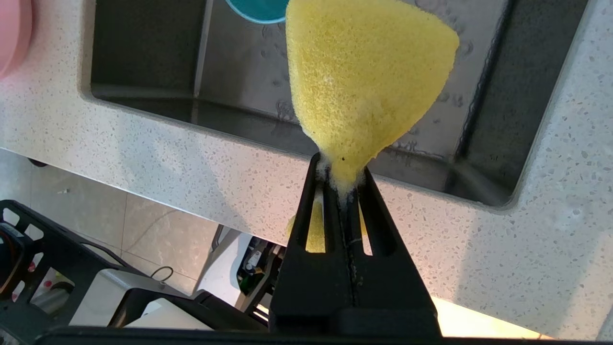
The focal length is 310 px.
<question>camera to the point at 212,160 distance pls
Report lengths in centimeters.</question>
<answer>35.1 centimeters</answer>
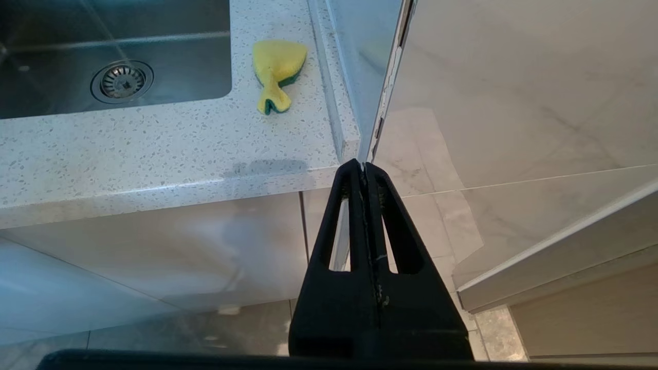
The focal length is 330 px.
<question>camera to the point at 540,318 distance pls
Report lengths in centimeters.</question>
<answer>84.9 centimeters</answer>
